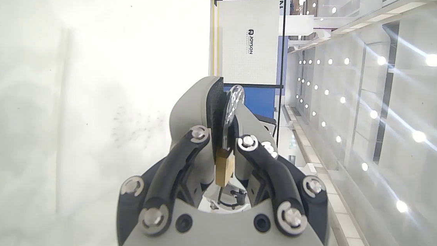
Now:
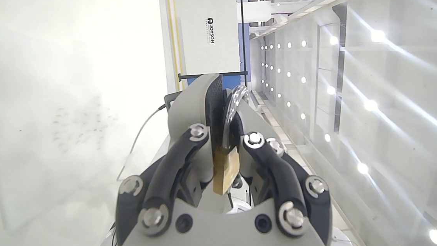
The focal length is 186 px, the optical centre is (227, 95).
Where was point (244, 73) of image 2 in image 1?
[280, 86]
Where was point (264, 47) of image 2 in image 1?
[302, 62]
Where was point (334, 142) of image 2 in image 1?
[372, 173]
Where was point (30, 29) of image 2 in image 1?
[106, 33]
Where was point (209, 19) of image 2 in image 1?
[250, 30]
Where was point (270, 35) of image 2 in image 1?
[310, 50]
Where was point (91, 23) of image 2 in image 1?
[154, 31]
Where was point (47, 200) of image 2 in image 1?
[97, 191]
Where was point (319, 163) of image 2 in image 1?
[352, 193]
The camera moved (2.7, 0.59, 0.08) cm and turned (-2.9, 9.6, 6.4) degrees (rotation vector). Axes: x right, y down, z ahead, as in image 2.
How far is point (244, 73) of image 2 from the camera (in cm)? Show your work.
Match in image 1: (280, 86)
Lens distortion: small
Without the rotation = (280, 86) rotated by (2.9, -9.6, -6.4) degrees = (246, 73)
Parallax in x = 246 − 244 = 2 px, too small to triangulate
Depth ≈ 308.9 cm
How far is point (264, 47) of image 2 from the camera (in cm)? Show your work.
Match in image 1: (302, 62)
Lens distortion: small
Without the rotation = (302, 62) rotated by (2.9, -9.6, -6.4) degrees = (264, 48)
Parallax in y = 48 − 47 = 1 px, too small to triangulate
Depth ≈ 780.6 cm
